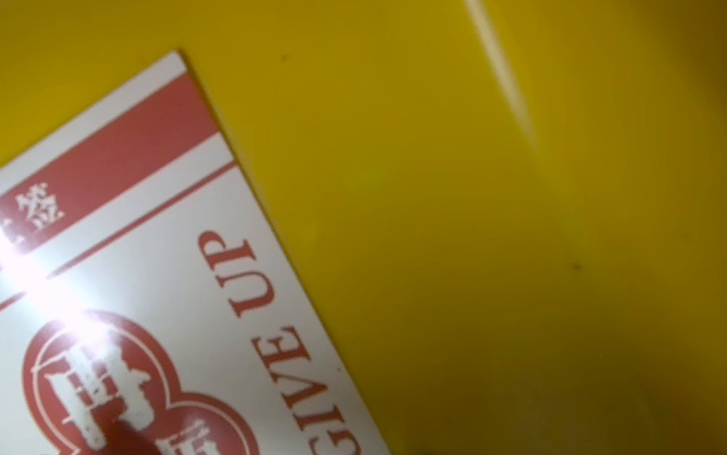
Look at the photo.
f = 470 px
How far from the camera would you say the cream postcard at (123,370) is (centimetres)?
From the viewpoint of this photo, the cream postcard at (123,370) is 9.1 cm away.
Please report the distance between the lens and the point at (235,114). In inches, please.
The point at (235,114) appears at a camera distance of 3.4 in.
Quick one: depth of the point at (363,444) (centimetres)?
The point at (363,444) has a depth from the camera of 10.0 cm.
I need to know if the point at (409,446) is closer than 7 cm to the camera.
Nope.
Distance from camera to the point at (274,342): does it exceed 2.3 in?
Yep.
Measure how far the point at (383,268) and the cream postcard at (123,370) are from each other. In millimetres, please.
distance from the point at (383,268) to the cream postcard at (123,370) is roughly 58 mm
